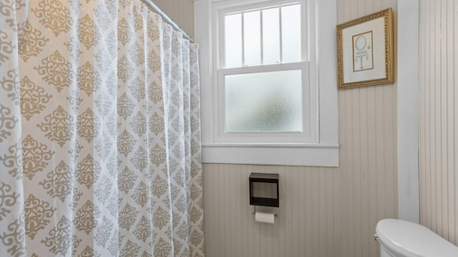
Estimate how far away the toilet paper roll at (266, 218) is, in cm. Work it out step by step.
Edges: (254, 216), (275, 218)
Actual size: about 13.3 cm
Size in the image = sqrt((275 - 254)^2 + (218 - 216)^2) = 21 px
Focal length: about 260 px
Distance = focal length * actual size / size in the image = 260 * 13.3 / 21 = 164.7 cm
